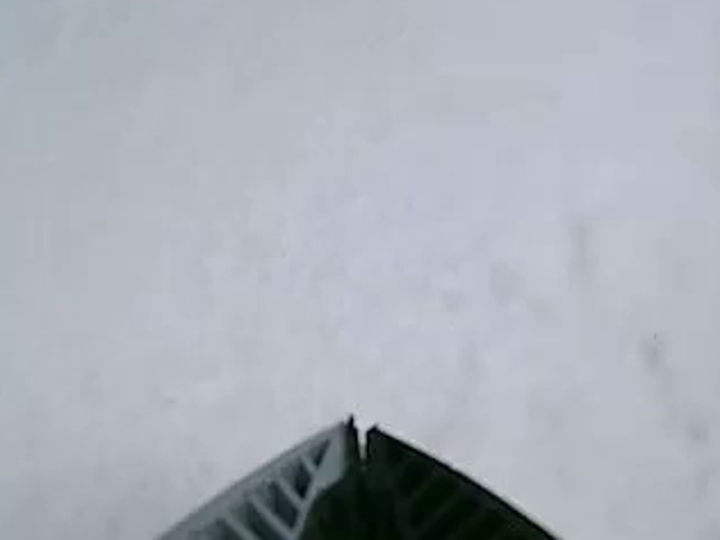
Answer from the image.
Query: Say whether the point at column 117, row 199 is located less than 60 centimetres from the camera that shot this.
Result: Yes.
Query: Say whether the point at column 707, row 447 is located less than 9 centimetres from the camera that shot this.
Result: No.
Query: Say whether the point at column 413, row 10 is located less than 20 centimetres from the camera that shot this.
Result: No.
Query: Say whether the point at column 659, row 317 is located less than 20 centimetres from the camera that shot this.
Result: No.
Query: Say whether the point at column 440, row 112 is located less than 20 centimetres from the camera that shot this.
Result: No.
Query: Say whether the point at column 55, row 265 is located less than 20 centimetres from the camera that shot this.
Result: No.
